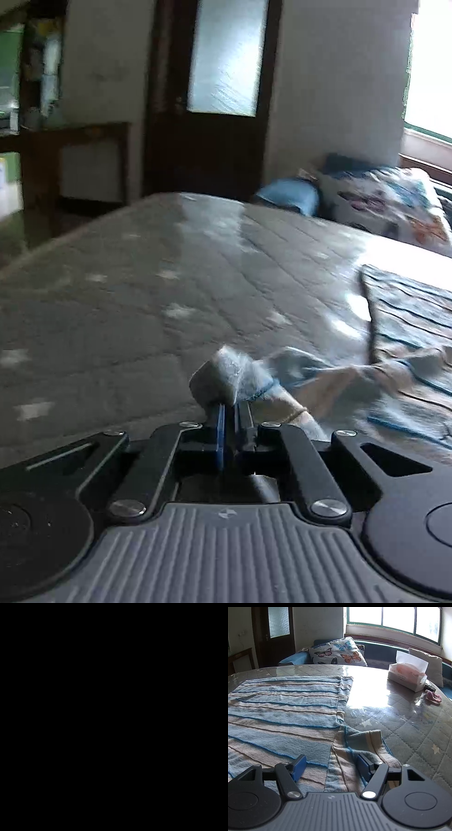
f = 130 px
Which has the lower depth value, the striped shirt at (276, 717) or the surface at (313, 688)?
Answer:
The nearer one is the striped shirt at (276, 717).
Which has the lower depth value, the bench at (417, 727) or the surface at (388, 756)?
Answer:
The nearer one is the surface at (388, 756).
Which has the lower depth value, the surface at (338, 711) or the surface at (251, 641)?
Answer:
The nearer one is the surface at (338, 711).
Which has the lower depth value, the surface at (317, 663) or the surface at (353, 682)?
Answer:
The nearer one is the surface at (353, 682).
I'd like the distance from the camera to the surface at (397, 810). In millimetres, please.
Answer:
That's 41 millimeters.
